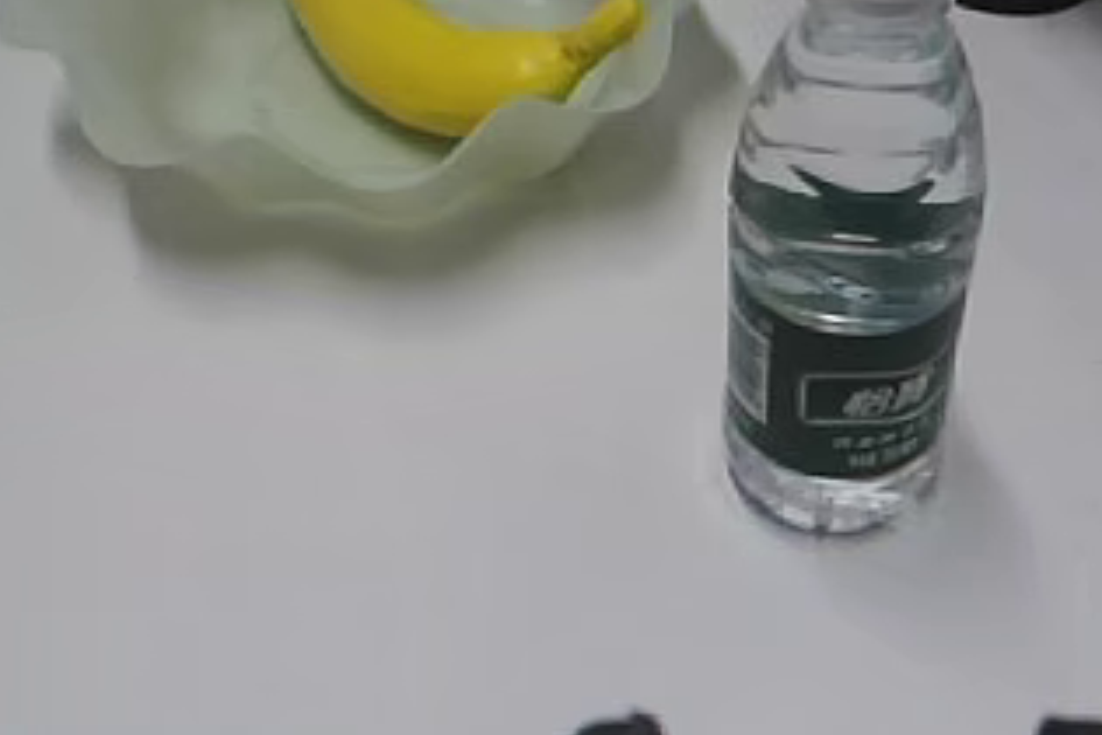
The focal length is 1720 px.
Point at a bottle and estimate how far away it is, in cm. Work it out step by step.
Position in the image: (855, 253)
Opposite edges: (729, 199), (984, 203)
Size in pixels = sqrt((984 - 729)^2 + (203 - 199)^2) = 255 px
Actual size: about 5.7 cm
Depth = focal length * actual size / size in pixels = 1720 * 5.7 / 255 = 38.4 cm
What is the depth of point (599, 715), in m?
0.407
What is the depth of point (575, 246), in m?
0.520
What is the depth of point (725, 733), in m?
0.407
